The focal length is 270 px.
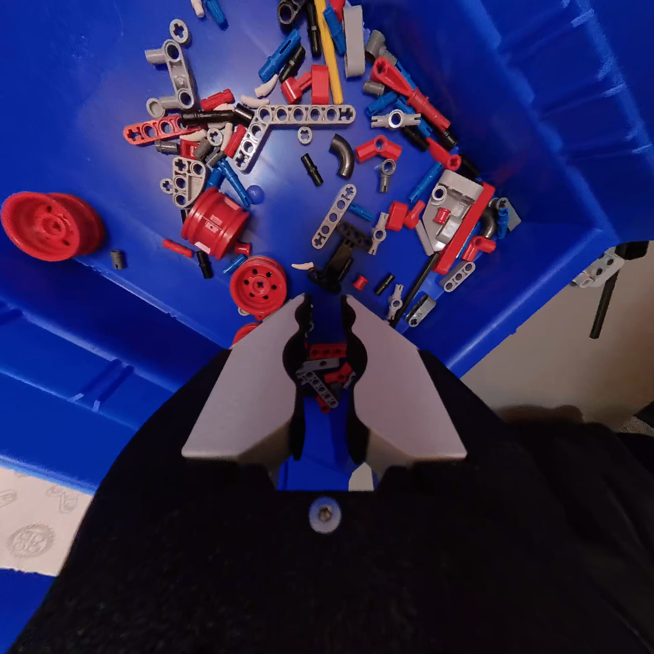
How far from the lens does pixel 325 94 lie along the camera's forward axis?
130 mm

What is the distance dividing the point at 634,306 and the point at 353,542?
293mm

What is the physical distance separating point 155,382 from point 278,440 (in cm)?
9.8

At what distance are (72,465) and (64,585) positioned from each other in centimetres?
6.6

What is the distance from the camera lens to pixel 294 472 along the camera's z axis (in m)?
0.158

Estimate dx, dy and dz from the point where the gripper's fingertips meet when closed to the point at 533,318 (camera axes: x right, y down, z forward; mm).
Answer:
(157, 8, 55)

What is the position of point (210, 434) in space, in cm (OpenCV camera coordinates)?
(-2.9, 2.7, 6.8)

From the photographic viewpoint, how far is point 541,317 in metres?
0.208

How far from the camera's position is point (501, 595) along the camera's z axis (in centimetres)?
4.1

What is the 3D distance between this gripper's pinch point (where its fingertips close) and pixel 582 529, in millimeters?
198

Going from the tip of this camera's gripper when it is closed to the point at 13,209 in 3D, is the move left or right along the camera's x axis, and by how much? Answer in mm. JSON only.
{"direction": "left", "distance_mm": 143}

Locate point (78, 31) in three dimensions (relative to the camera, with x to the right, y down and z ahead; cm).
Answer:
(-10.6, -12.6, 11.7)

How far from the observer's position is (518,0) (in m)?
0.083

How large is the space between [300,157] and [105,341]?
0.439 feet

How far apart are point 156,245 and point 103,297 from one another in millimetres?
39

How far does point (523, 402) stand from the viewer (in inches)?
9.61

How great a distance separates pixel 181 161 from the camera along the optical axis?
5.43 inches

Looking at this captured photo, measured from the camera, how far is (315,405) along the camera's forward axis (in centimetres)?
21.1

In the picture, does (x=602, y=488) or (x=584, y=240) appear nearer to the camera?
(x=584, y=240)

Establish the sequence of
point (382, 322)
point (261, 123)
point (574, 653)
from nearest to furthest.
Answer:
point (574, 653)
point (382, 322)
point (261, 123)

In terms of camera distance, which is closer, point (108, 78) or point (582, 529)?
point (108, 78)

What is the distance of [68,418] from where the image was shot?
10.2 centimetres

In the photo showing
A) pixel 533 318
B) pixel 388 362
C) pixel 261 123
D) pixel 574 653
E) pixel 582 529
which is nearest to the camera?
pixel 574 653

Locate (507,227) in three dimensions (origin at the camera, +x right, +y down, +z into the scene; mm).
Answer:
(109, -61, 166)

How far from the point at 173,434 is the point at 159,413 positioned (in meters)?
0.011

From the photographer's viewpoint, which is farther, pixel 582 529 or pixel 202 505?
pixel 582 529

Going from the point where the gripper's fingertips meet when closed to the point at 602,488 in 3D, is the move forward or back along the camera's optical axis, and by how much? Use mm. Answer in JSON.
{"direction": "forward", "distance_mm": 20}
